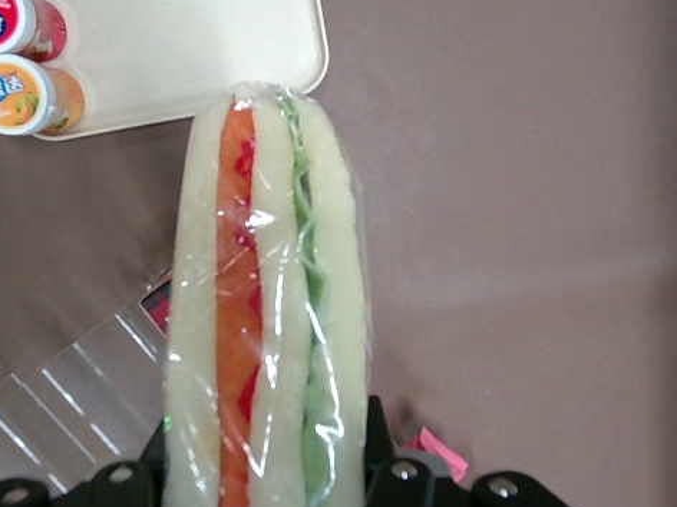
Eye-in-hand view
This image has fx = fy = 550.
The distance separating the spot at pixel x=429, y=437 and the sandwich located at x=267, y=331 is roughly 407 mm.
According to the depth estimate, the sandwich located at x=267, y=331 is 137 mm from the camera.
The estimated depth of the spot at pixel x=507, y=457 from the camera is 577 mm.
